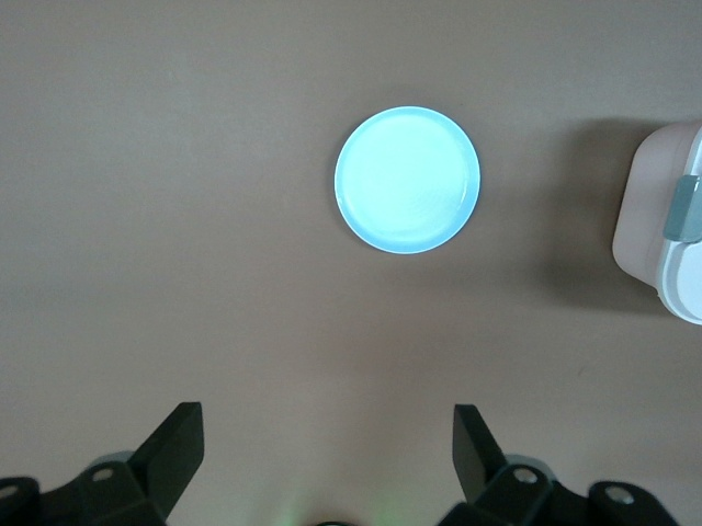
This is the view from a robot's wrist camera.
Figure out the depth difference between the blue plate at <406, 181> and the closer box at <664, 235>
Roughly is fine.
0.13 m, approximately.

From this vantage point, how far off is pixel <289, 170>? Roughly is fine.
Roughly 0.56 m.

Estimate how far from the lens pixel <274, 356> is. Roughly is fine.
Maybe 0.62 m.

